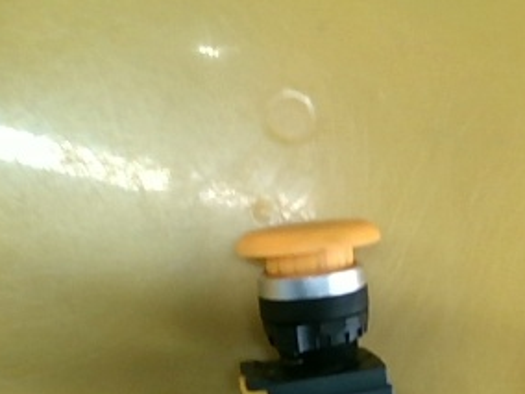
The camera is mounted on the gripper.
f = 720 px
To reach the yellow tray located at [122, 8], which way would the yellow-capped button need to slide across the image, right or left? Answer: left
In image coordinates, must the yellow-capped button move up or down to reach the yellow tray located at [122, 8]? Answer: up
